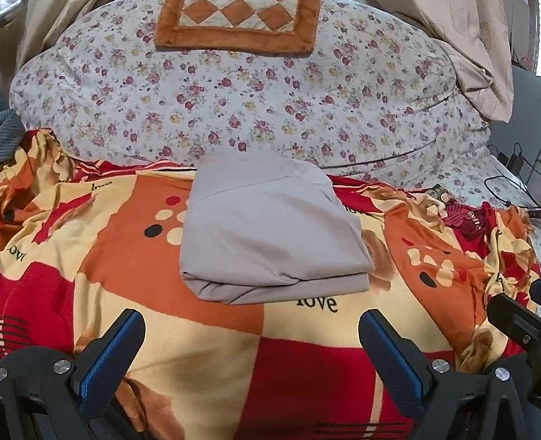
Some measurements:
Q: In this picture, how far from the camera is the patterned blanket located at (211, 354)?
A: 21.7 centimeters
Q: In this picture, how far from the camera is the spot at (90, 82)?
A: 50.6 centimeters
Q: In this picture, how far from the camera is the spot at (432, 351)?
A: 23.7 centimeters
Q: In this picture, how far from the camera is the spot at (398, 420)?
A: 17.6 centimeters
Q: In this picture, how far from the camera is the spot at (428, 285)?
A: 31.4 centimeters
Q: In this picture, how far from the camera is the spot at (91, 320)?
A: 20.5 centimeters
